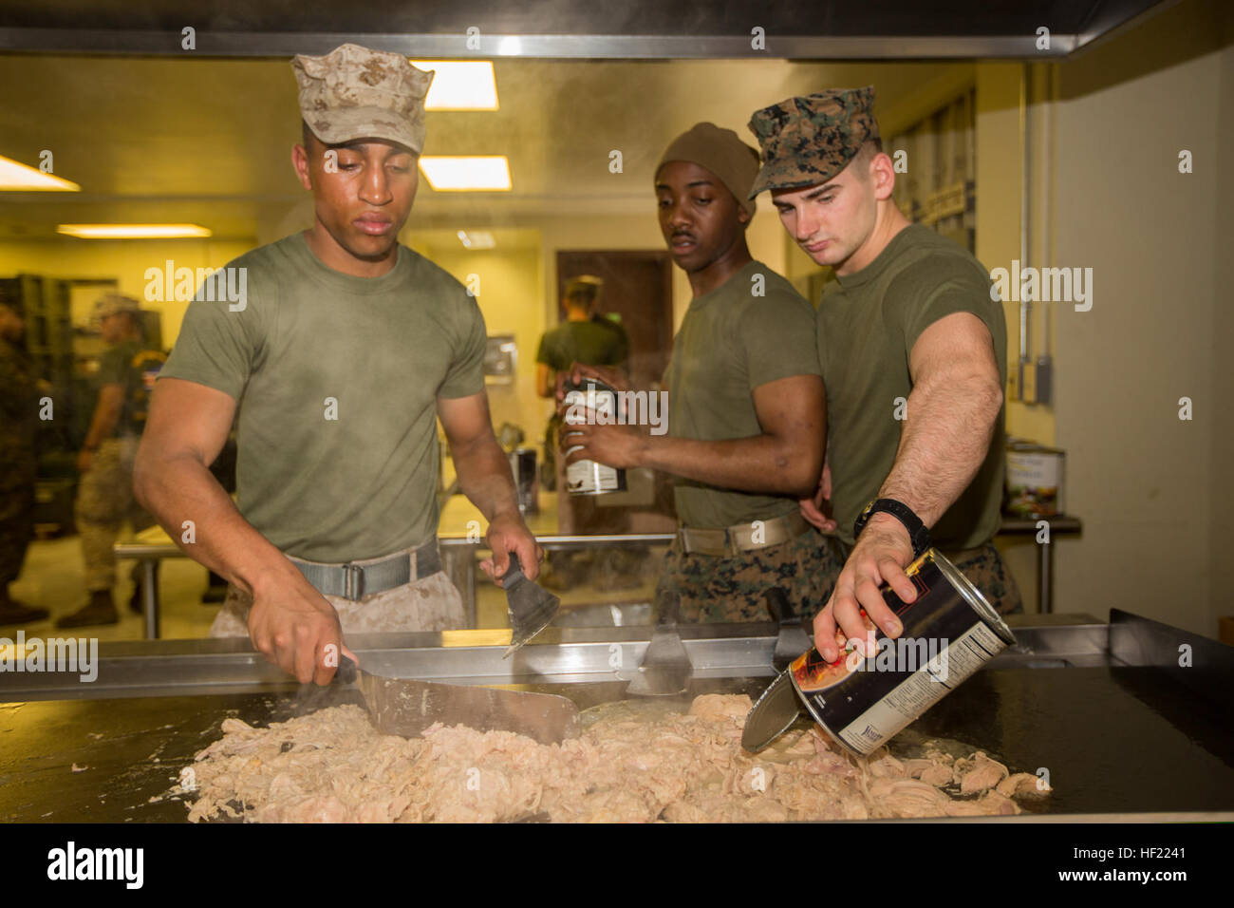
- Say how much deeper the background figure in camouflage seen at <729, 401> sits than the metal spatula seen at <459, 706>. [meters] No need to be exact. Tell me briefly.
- Roughly 0.6 metres.
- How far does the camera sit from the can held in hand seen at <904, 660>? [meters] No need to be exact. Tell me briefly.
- Depth: 1.0 metres.
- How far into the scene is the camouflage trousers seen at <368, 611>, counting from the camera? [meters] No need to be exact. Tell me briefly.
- Close to 1.6 metres.
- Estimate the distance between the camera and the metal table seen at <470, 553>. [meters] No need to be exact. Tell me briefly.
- About 2.2 metres.
